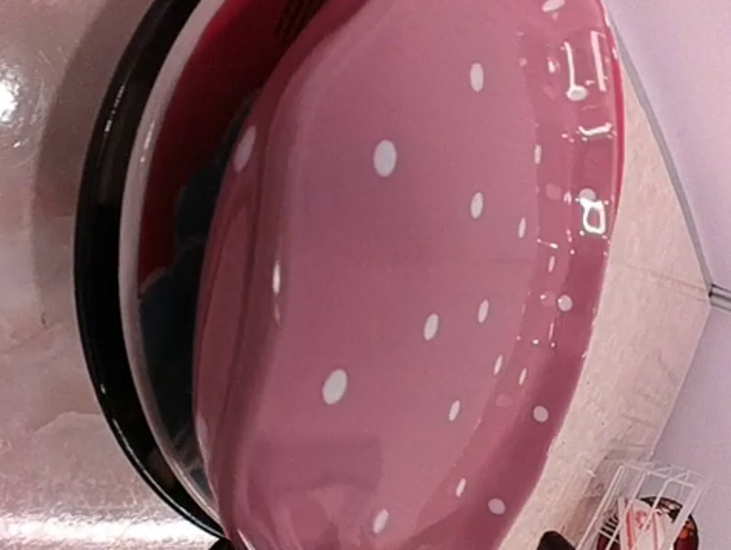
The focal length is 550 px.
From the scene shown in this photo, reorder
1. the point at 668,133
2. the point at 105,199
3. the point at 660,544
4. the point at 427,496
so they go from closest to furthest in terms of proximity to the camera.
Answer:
1. the point at 105,199
2. the point at 427,496
3. the point at 668,133
4. the point at 660,544

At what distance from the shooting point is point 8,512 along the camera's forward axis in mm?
123

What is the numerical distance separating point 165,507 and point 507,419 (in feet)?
0.420

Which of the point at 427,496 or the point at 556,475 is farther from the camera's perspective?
the point at 556,475

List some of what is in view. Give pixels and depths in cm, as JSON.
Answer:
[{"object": "pink white-dotted plate", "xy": [411, 276], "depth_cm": 13.5}, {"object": "black-rimmed plate", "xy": [103, 230], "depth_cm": 8.7}]

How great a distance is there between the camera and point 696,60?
12.09 inches

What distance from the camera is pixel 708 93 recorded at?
0.335m

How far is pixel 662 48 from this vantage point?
1.035 ft

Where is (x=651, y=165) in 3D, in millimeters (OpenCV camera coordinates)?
(223, -87, 380)

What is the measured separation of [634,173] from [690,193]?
23.7 centimetres

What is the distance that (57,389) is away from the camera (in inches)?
5.05

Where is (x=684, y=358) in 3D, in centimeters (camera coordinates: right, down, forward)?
(48.1, 12.3, 71.9)

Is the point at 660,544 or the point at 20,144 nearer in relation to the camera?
the point at 20,144

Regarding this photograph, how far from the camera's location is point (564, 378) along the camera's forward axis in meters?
0.209

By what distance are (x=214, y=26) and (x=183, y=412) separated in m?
0.074

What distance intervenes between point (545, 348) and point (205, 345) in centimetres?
15.5

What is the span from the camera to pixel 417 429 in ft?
0.505

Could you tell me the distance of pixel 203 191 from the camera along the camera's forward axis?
0.098 metres
